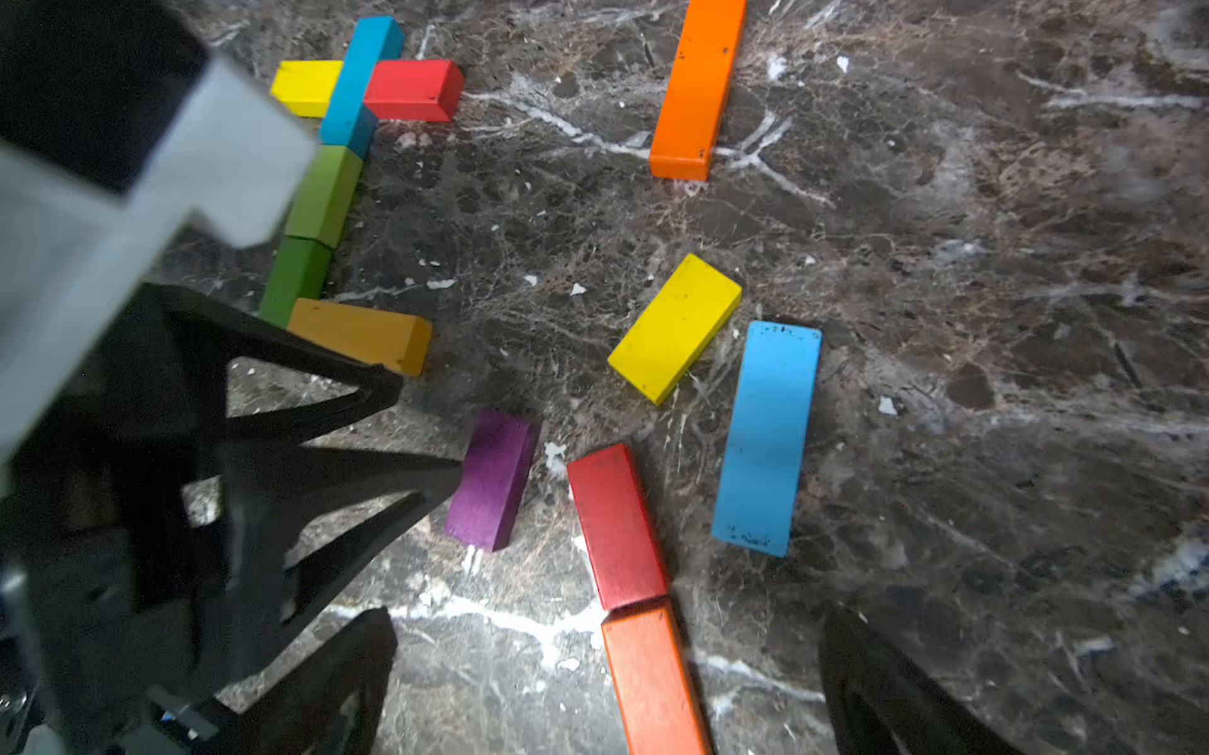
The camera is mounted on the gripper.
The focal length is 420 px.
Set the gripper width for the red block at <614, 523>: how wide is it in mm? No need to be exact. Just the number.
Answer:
31
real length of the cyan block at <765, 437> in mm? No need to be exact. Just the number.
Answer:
86
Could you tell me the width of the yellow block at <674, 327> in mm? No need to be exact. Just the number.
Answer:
32
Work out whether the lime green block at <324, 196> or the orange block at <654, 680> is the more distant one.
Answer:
lime green block
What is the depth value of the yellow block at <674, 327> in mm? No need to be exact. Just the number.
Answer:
191
